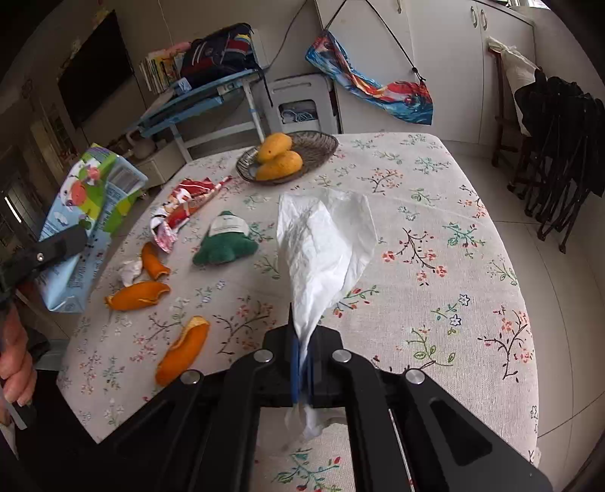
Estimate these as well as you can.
the basket at column 317, row 148 range from camera - 33.2 cm
farther target (the bag at column 324, row 242, the peels at column 138, row 295) - the peels
the counter at column 434, row 235 z distance from camera - 17.8 cm
depth reading for the surface at column 456, row 291 - 13.9 cm
range to the surface at column 427, row 73 - 72.6 cm
camera-to-surface at column 297, row 221 distance - 13.4 cm
the surface at column 203, row 139 distance from viewpoint - 126.2 cm
